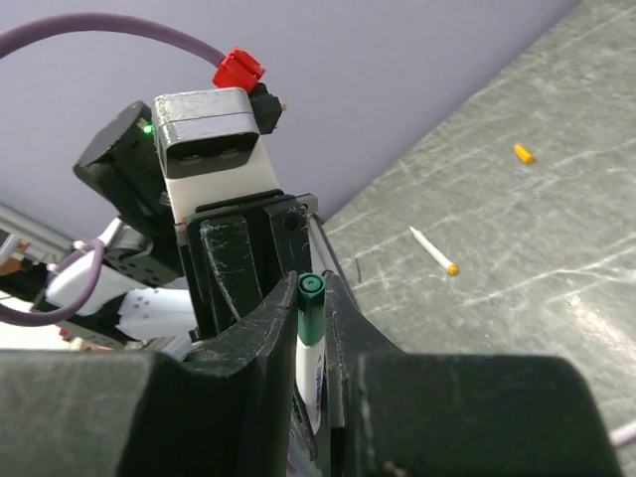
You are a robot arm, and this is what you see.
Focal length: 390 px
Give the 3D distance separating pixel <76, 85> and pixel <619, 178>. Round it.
68 cm

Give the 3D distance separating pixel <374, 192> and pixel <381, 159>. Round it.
7 cm

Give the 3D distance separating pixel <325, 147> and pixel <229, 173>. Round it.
48 cm

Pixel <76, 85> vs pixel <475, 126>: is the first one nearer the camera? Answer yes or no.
Yes

